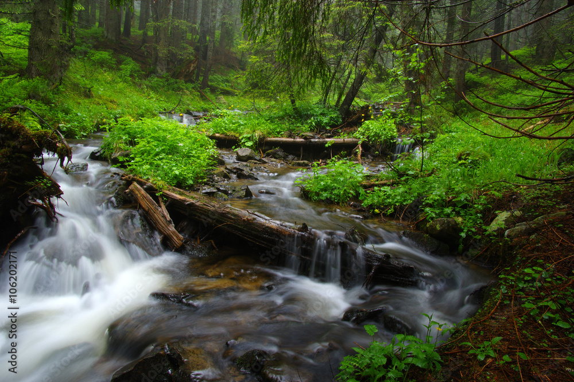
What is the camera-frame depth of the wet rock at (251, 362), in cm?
309.4
